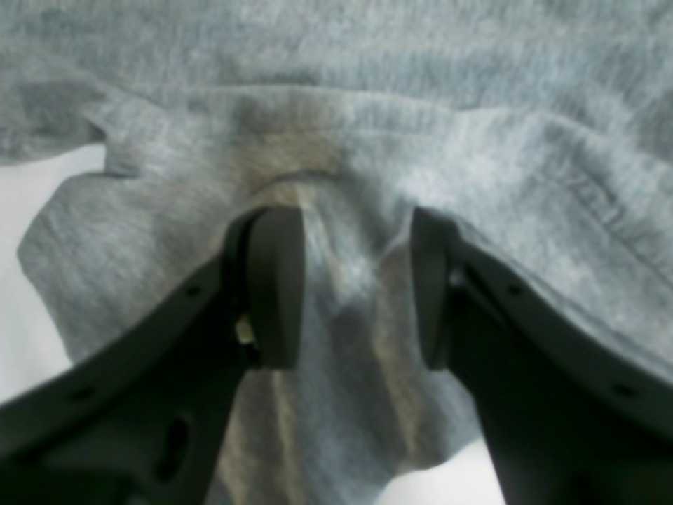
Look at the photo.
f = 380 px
Q1. The surface at (81, 226): less than 0.24 m from camera? Write 1 for yes and 0 for no.
A1. 1

Q2. Check whether the distance from the camera to the surface at (654, 262) exceeds 0.04 m. Write 1 for yes and 0 for no.
A2. 1

Q3. camera to the surface at (484, 129) distance pls
I need it in metres.
A3. ~0.114 m

Q4. Has the surface at (141, 101) got more than 0.3 m of space between it and the camera? Write 1 for yes and 0 for no.
A4. 0

